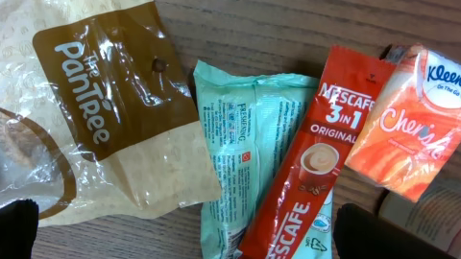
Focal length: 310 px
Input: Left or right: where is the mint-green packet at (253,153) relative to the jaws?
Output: I'm going with right.
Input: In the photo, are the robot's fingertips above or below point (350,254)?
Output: The robot's fingertips appear above point (350,254) in the photo.
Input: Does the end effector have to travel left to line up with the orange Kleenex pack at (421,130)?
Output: no
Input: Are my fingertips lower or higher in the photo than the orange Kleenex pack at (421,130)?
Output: In the photo, the fingertips appear lower than the orange Kleenex pack at (421,130).
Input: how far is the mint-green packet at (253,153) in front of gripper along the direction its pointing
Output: Something like 6.7cm.
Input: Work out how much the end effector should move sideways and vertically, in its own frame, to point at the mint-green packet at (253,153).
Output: It's 3.4cm right and 2.0cm down.
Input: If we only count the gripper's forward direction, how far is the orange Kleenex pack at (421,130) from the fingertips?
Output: Close to 7.4cm.
